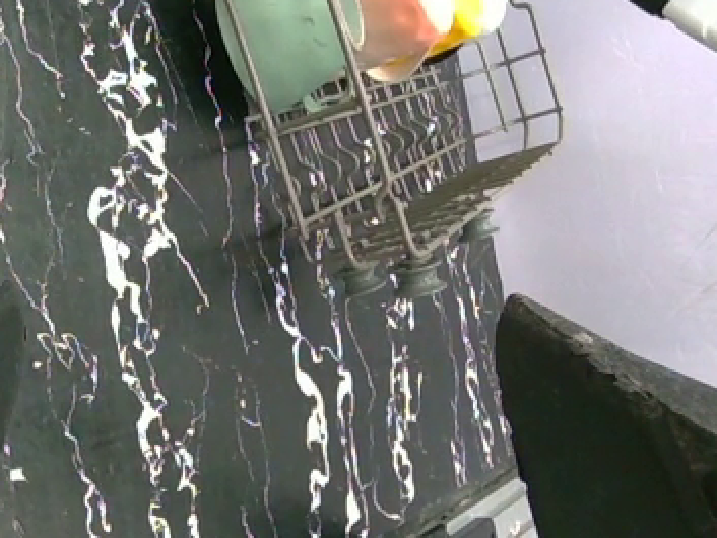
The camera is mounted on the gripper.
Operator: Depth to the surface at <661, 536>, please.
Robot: 92 mm
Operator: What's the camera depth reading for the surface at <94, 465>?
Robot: 332 mm
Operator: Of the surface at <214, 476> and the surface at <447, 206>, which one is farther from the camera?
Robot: the surface at <447, 206>
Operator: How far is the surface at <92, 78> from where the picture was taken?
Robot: 363 mm
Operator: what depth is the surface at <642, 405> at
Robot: 96 mm
